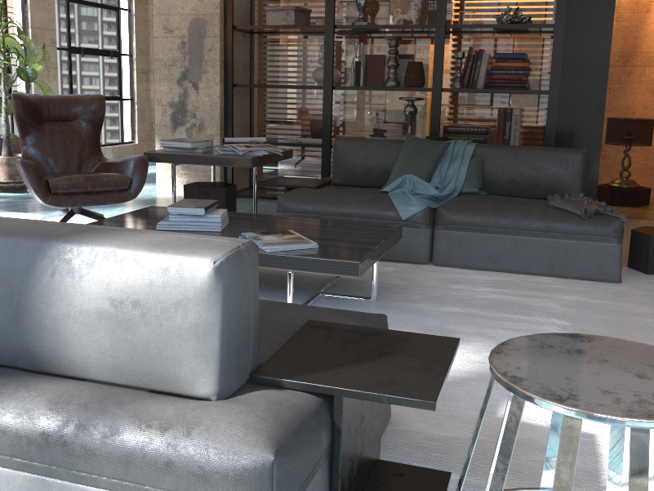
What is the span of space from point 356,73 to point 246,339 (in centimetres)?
550

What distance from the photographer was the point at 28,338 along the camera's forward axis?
159cm

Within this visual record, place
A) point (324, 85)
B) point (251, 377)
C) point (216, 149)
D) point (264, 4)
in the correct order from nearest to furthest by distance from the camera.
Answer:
1. point (251, 377)
2. point (216, 149)
3. point (324, 85)
4. point (264, 4)

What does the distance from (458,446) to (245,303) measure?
927 mm

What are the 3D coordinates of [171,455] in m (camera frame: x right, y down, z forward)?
(-0.30, 0.40, 1.38)

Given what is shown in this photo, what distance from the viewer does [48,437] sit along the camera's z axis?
1.45m

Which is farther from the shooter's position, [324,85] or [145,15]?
[145,15]

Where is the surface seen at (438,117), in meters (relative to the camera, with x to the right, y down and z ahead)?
(0.93, -1.07, 6.05)

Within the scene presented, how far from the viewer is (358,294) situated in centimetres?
363

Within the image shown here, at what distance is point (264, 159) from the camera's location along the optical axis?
192 inches

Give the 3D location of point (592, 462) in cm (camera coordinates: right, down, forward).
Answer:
(74, 61, 206)

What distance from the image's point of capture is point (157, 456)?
1382 mm

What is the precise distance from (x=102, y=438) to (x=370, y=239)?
2.16m

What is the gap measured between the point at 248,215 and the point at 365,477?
2.35 metres

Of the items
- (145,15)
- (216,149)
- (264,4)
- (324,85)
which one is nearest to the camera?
(216,149)

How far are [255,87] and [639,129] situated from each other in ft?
18.0

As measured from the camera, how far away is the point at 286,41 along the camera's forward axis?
693 cm

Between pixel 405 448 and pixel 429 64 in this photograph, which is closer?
pixel 405 448

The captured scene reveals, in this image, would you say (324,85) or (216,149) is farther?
(324,85)

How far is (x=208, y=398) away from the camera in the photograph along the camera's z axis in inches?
59.6

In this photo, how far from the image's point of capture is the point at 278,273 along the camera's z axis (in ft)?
13.2

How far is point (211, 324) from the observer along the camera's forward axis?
4.87ft

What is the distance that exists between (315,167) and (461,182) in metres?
2.76
